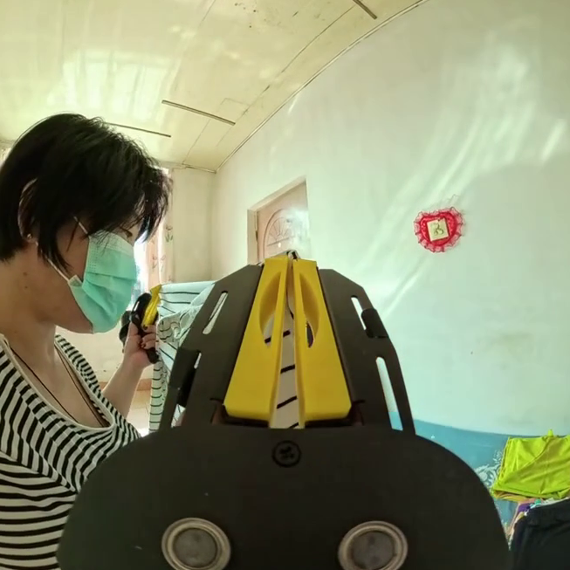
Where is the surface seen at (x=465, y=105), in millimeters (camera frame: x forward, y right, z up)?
(1073, 1227, 1172)

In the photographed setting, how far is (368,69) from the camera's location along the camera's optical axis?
5.206ft

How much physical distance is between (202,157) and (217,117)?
1266 millimetres

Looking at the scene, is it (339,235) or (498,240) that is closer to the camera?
(498,240)

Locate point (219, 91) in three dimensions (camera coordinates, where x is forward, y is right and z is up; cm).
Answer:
(233.5, -81.5, 235.4)

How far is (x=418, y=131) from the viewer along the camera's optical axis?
55.39 inches

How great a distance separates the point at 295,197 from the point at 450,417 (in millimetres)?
2731

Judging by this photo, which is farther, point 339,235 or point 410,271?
point 339,235

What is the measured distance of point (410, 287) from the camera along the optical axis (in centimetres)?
165.8

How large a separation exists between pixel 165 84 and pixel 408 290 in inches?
131.93

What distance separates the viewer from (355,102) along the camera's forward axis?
1783 millimetres

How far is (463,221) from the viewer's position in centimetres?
128.7

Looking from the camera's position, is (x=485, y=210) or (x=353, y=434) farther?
(x=485, y=210)

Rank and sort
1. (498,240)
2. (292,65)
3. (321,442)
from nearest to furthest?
(321,442) < (498,240) < (292,65)

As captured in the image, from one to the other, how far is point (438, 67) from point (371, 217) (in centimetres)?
134.8

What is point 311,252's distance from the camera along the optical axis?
8.440 feet

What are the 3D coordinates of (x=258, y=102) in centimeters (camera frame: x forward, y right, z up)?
(263.4, -34.9, 238.1)

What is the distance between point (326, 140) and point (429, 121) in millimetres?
1094

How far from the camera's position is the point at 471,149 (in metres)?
1.139

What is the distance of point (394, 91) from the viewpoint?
1459 millimetres

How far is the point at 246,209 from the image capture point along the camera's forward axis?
11.870ft

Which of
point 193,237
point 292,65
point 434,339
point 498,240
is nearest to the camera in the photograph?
point 498,240

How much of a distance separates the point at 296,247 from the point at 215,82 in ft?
7.365
